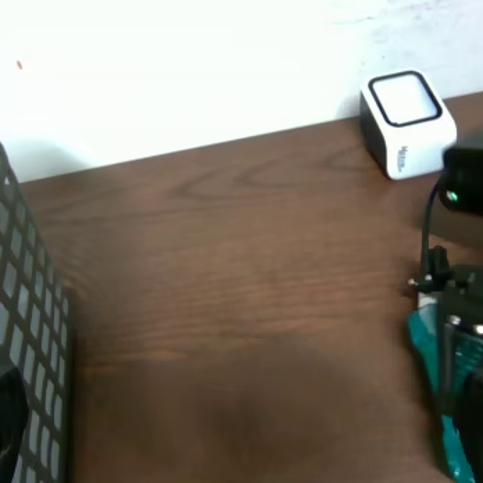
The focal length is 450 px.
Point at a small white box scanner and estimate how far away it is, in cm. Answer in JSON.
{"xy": [407, 124], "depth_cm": 53.3}
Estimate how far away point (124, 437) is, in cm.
37.6
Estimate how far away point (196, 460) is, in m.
0.355
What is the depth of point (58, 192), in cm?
64.3
